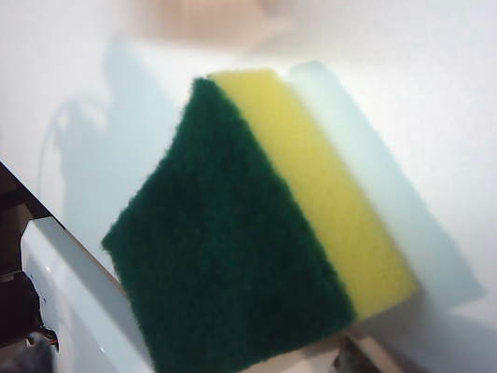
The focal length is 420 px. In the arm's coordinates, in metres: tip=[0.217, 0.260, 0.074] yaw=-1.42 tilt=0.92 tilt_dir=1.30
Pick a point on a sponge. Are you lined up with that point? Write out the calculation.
Sponge: at (241, 243)
Going straight down, the gripper lands at: (267, 309)
Error right in the image ≈ -0.009 m
Error up in the image ≈ 0.015 m
Image right, in the arm's axes = (cos(yaw), sin(yaw)) = (cos(-1.42), sin(-1.42)) = (0.150, -0.989)
Image up, in the arm's axes = (-sin(yaw), cos(yaw)) = (0.989, 0.150)
Move = error right × image right + error up × image up = -0.009 × (0.150, -0.989) + 0.015 × (0.989, 0.150) = (0.013, 0.011) m
Goal = tip + move = (0.217, 0.260) + (0.013, 0.011) = (0.230, 0.271) m
Length of the move = √(0.013² + 0.011²) = 0.017 m
Lined up (within 0.02 m)? 0.017 < 0.02, so yes
